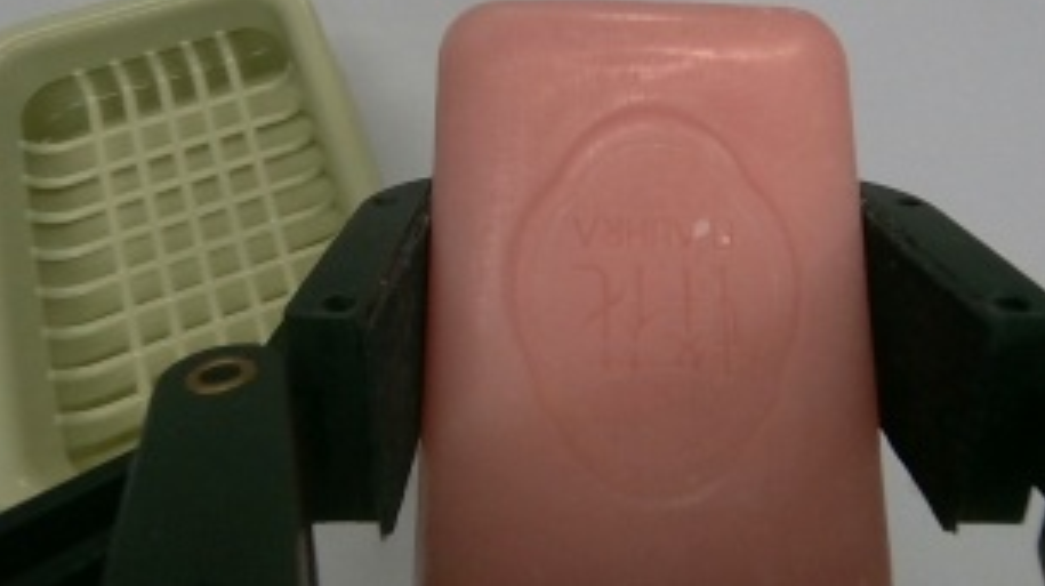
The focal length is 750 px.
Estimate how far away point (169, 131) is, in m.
0.186
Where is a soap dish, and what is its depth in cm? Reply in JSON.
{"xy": [162, 173], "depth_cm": 18.1}
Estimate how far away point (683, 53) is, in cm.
7.7
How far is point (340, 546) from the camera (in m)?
0.162
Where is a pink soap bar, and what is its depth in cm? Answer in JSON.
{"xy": [652, 467], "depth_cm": 6.8}
